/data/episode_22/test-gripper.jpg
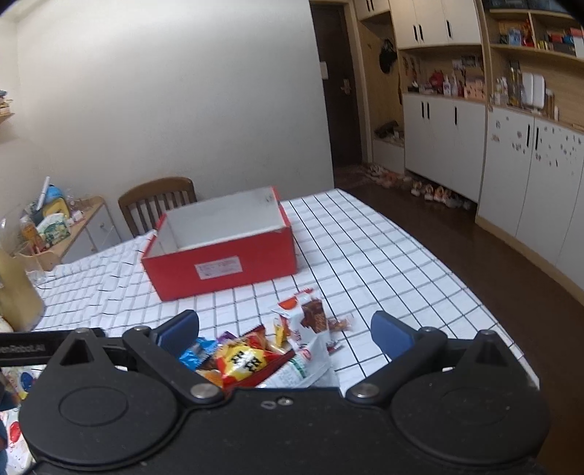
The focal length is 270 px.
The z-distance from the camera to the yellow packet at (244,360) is 29.2 centimetres.
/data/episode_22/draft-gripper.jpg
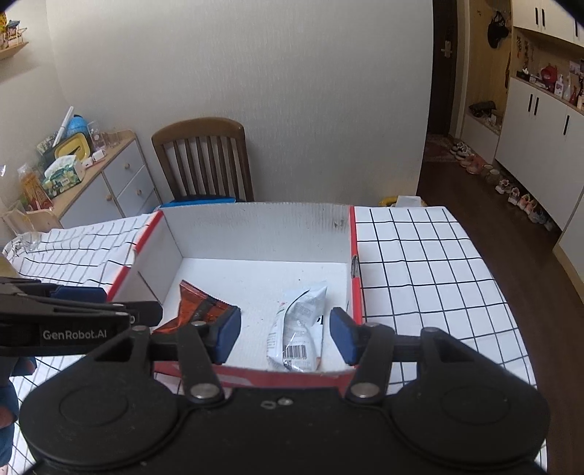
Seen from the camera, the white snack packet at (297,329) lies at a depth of 30.1 centimetres.
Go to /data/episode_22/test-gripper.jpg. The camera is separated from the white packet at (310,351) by 29.7 centimetres.
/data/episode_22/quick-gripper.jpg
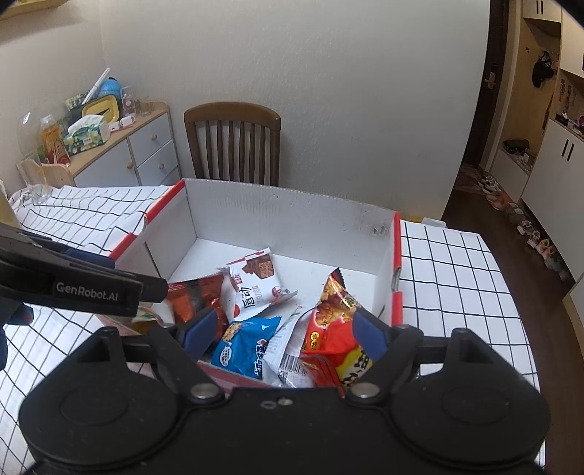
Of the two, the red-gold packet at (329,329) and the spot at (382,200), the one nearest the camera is the red-gold packet at (329,329).
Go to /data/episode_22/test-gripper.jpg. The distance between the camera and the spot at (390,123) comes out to 273.8 centimetres.
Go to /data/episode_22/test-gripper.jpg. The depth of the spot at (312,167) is 145.6 centimetres.
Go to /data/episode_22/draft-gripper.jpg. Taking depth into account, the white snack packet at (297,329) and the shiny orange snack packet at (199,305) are 12.1 centimetres apart.
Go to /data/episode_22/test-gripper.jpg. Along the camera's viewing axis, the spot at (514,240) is 143.9 centimetres out.
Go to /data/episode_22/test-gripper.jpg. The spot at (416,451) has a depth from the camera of 3.7 centimetres.
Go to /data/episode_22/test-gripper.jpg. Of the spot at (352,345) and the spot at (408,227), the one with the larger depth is the spot at (408,227).
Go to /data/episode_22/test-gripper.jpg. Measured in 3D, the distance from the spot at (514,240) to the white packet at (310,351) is 197.4 centimetres.
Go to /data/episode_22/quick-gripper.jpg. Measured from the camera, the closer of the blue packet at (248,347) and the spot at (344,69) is the blue packet at (248,347).
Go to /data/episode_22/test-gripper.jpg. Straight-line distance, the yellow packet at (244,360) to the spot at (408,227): 194.7 centimetres.
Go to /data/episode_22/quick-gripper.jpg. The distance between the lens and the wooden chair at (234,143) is 104.8 centimetres.
